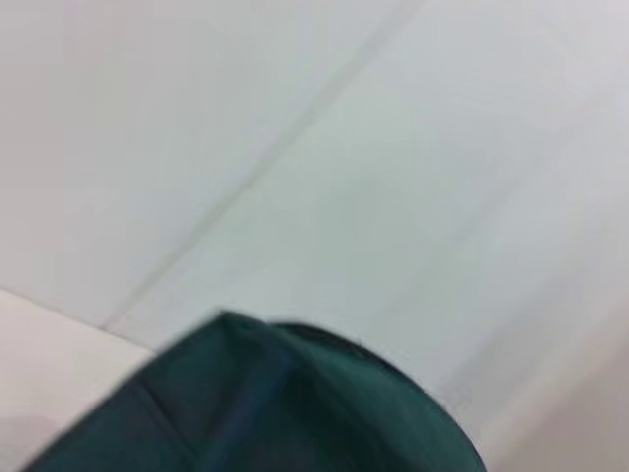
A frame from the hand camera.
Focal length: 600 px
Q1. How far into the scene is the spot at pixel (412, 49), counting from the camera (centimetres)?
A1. 60.8

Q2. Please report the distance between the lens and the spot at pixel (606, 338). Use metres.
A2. 1.601

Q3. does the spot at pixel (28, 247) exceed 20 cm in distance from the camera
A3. yes

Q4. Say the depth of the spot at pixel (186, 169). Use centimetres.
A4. 53.7

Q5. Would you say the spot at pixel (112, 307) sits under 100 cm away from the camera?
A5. yes

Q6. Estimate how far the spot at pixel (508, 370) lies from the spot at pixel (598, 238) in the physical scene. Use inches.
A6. 13.9

